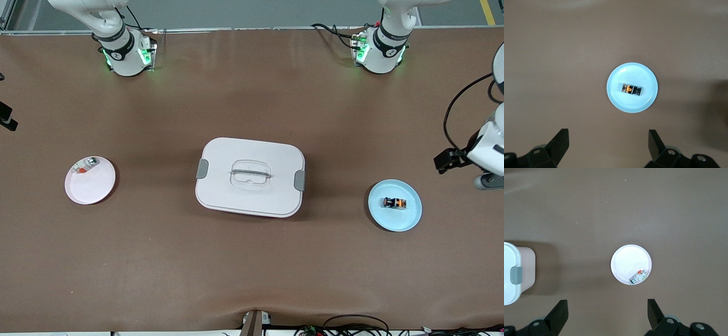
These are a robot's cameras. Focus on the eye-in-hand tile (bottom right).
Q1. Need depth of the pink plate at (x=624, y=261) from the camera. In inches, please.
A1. 24.5 inches

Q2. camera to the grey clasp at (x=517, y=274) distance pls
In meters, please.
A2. 0.493 meters

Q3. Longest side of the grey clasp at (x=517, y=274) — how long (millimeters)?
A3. 66 millimeters

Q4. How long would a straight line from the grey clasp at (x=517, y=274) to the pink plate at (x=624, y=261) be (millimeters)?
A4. 426 millimeters

